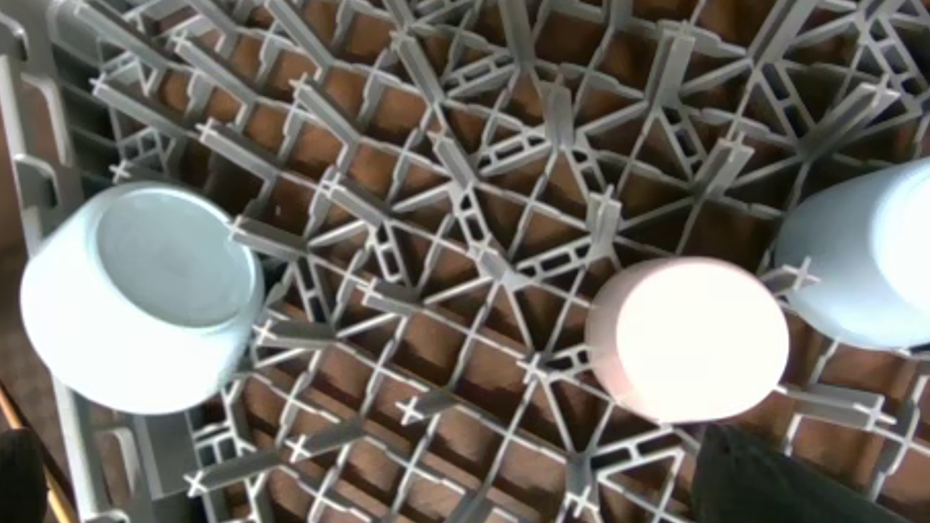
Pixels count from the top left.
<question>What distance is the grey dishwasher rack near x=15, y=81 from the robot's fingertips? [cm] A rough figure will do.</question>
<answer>36cm</answer>
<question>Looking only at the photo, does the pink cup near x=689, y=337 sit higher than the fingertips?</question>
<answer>yes</answer>
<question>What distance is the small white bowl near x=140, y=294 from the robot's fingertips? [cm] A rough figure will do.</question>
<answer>22cm</answer>
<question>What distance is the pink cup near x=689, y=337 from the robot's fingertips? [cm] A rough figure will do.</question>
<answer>18cm</answer>
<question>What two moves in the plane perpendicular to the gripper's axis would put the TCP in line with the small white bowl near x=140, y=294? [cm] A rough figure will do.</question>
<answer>left by 10cm, down by 7cm</answer>
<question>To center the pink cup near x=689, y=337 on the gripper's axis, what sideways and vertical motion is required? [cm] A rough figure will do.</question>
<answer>right by 11cm, down by 6cm</answer>
